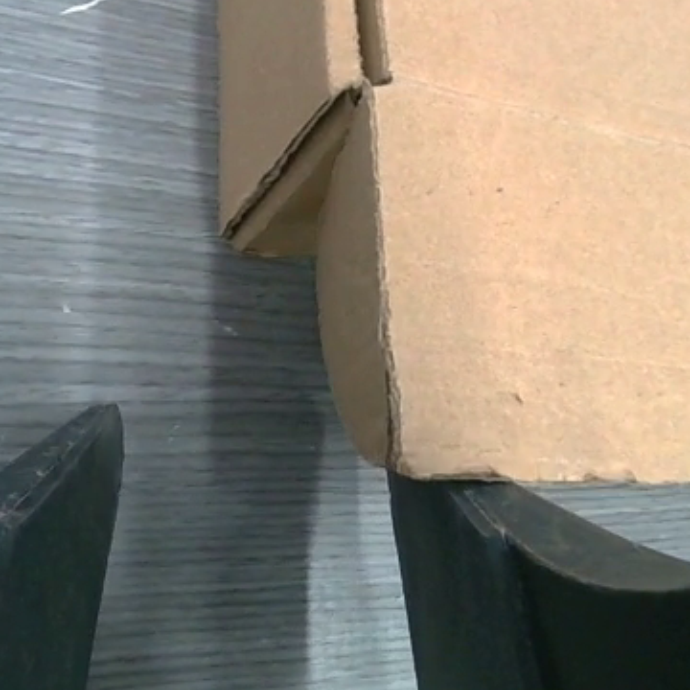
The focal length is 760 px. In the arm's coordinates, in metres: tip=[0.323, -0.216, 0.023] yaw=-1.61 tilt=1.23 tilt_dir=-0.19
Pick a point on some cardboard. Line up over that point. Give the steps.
Cardboard: at (552, 119)
Spot straight below the gripper: (246, 424)
Error right in the image ≈ 0.032 m
Error up in the image ≈ 0.045 m
Image right, in the arm's axes = (cos(yaw), sin(yaw)) = (cos(-1.61), sin(-1.61)) = (-0.039, -0.999)
Image up, in the arm's axes = (-sin(yaw), cos(yaw)) = (0.999, -0.039)
Move = error right × image right + error up × image up = 0.032 × (-0.039, -0.999) + 0.045 × (0.999, -0.039) = (0.044, -0.034) m
Target = tip + move = (0.323, -0.216) + (0.044, -0.034) = (0.367, -0.250) m
Distance to move = √(0.044² + (-0.034)²) = 0.056 m
Lined up to begin with (within 0.02 m)? 0.056 ≥ 0.02, so no
